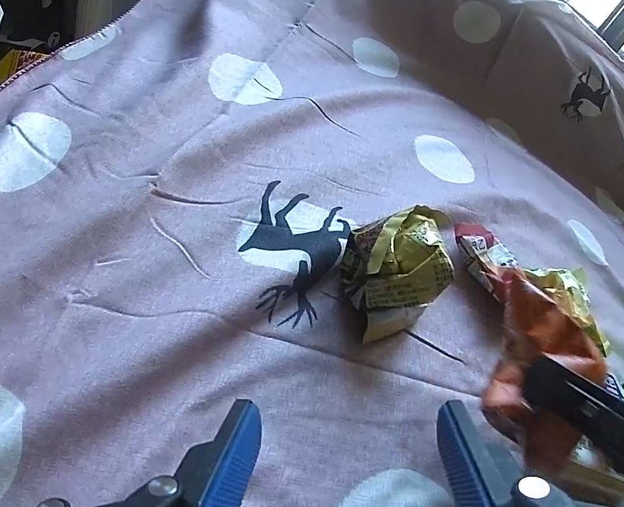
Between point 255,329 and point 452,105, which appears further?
point 452,105

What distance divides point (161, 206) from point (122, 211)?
0.02m

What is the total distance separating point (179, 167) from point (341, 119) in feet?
0.53

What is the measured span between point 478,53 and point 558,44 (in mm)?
135

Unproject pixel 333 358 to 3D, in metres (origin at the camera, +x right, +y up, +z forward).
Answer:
(0.011, -0.053, 0.199)

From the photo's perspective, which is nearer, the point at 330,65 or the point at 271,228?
the point at 271,228

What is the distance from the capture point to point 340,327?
214 mm

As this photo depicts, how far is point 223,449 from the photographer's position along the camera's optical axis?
0.09 meters

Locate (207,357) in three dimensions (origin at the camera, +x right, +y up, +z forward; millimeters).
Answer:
(-48, -46, 174)

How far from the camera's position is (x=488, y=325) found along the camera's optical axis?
0.25 metres

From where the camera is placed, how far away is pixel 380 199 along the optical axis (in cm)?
29.0

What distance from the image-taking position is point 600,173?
0.50m

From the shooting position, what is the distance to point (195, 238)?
0.21 m

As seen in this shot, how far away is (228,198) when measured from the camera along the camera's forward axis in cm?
23.8

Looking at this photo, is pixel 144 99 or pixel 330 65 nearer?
pixel 144 99

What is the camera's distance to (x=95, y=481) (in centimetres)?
12.1

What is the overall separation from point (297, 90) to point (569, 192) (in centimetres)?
37.8
